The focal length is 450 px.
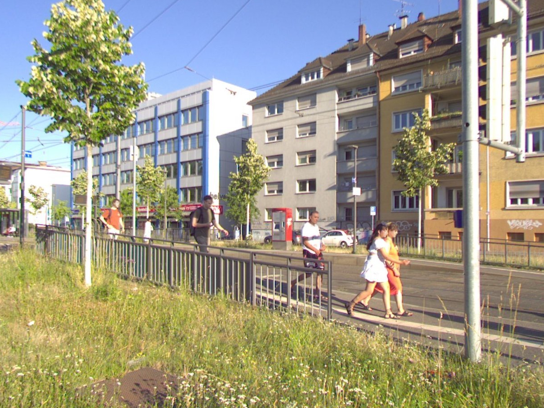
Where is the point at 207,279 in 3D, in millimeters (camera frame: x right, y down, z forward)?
(-1103, 1252, 7622)

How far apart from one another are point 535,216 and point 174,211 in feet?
135

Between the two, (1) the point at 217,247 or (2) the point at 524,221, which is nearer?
(1) the point at 217,247

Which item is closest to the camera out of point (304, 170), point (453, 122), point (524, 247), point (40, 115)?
point (40, 115)

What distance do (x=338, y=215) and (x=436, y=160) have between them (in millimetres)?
24650

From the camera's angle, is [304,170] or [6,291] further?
[304,170]

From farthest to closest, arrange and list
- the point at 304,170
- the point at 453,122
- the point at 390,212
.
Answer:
the point at 304,170 > the point at 390,212 > the point at 453,122

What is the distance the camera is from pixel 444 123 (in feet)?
111

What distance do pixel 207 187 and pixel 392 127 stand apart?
24306 millimetres

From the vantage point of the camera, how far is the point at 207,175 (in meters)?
54.7

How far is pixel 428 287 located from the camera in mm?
10648

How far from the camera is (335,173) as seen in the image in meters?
42.7

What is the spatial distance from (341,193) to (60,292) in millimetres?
36053

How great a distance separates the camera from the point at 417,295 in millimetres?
9441

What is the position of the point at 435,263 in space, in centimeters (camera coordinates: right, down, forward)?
(559, 198, 1554)

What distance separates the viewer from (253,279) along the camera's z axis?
6926 mm

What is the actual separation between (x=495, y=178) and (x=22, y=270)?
30231mm

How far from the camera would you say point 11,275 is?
9.04m

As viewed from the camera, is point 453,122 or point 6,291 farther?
point 453,122

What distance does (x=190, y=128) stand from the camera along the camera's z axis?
2234 inches

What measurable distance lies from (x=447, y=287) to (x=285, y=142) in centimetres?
3707

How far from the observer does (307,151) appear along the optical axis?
44.8m

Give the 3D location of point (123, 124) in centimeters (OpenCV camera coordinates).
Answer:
(-270, -141, 809)
